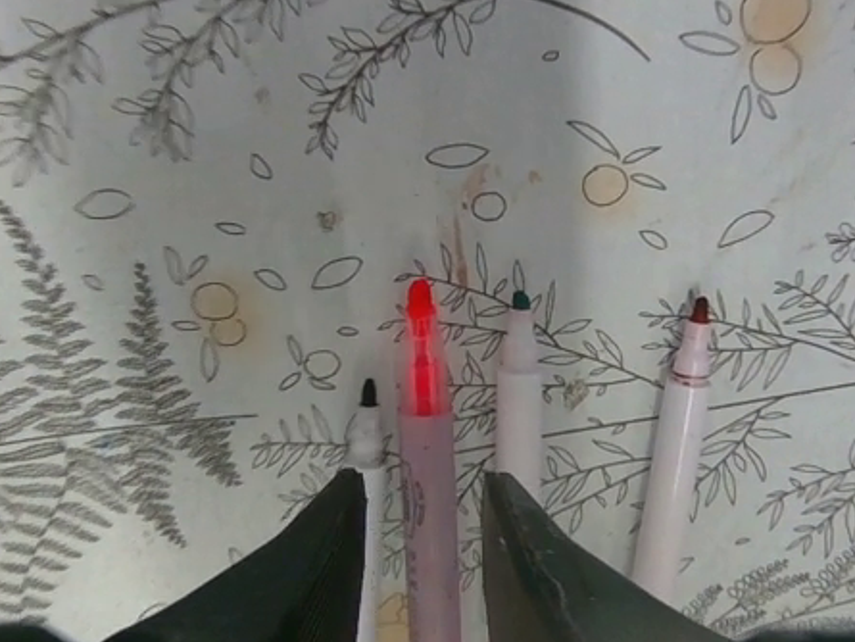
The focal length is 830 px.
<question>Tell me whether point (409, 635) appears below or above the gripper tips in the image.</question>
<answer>below</answer>
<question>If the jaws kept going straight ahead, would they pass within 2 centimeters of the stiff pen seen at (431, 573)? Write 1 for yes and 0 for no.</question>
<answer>0</answer>
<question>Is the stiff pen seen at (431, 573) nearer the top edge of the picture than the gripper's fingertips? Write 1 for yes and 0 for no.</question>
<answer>0</answer>
